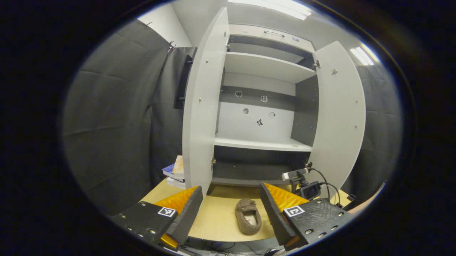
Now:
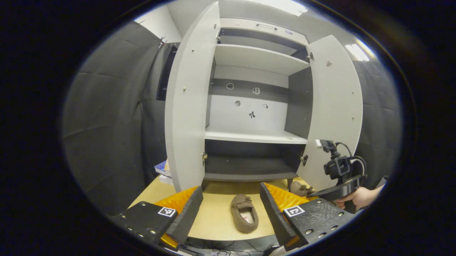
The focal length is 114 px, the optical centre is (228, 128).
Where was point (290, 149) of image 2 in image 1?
[295, 157]
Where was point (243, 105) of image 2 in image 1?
[251, 112]
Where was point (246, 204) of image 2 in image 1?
[250, 207]
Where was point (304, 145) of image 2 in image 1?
[309, 153]
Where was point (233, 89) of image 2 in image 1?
[241, 96]
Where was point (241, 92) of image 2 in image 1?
[249, 100]
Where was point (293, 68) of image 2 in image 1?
[299, 76]
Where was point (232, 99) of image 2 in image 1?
[240, 106]
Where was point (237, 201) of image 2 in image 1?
[241, 204]
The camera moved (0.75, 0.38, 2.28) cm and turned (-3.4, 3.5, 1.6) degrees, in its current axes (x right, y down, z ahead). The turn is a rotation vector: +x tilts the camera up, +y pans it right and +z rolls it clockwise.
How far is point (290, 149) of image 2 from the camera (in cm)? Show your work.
In image 1: (295, 157)
Lens distortion: too large to triangulate
Estimated depth ≈ 59.6 cm
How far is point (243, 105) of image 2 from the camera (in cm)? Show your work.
In image 1: (251, 112)
Lens distortion: too large to triangulate
Estimated depth ≈ 66.7 cm
